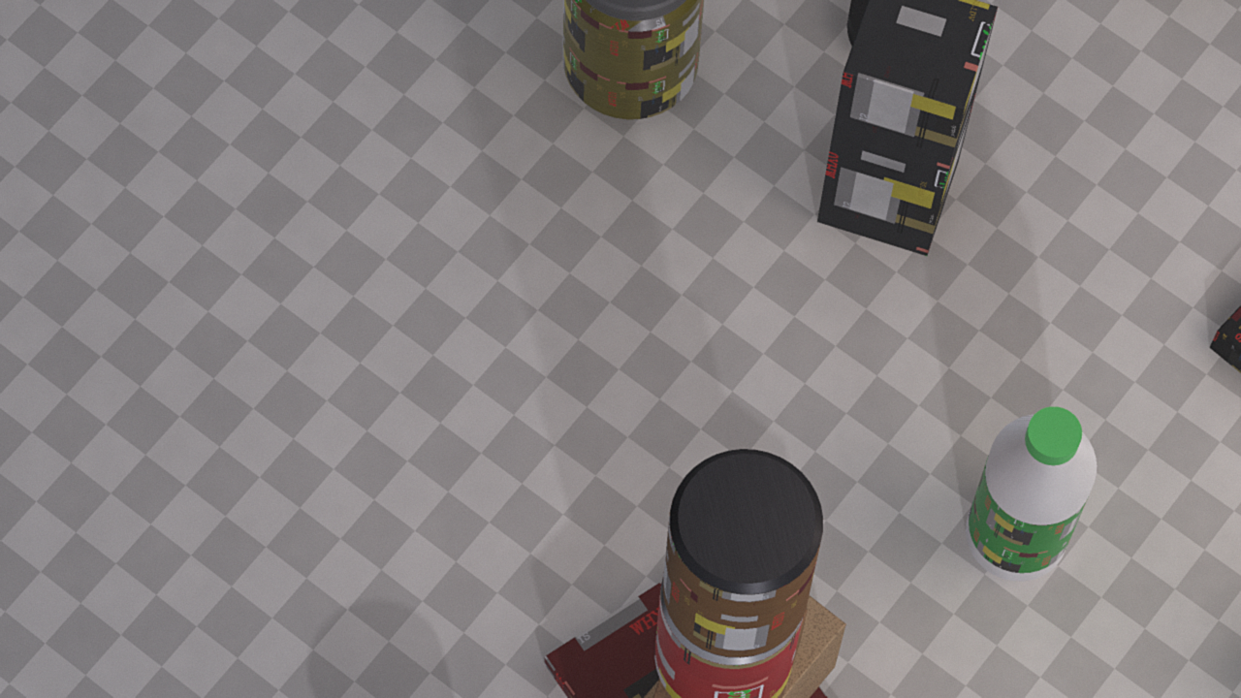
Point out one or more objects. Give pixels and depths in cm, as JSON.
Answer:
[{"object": "bottle", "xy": [1031, 494], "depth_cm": 192.3}]

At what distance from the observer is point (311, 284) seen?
82.78 inches

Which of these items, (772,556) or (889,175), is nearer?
(772,556)

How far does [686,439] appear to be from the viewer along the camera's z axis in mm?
2069

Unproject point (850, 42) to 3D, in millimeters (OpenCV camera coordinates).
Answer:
(145, -193, 2171)

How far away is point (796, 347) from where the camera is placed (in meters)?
2.093

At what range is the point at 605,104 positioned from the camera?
6.987ft

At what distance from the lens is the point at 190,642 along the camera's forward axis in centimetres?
201.5

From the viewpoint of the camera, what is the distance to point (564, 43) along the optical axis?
212.0 cm

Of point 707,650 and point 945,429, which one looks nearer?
point 707,650

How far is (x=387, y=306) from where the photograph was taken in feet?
6.883

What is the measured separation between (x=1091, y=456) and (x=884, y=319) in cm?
20.9

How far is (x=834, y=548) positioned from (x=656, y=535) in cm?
10.5

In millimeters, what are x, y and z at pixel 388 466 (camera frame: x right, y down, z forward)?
(-139, 70, 2059)

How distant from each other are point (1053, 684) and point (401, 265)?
468mm

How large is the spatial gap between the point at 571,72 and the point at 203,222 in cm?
24.5

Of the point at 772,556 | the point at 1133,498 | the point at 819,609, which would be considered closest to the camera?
the point at 772,556

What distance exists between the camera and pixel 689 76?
6.991 feet
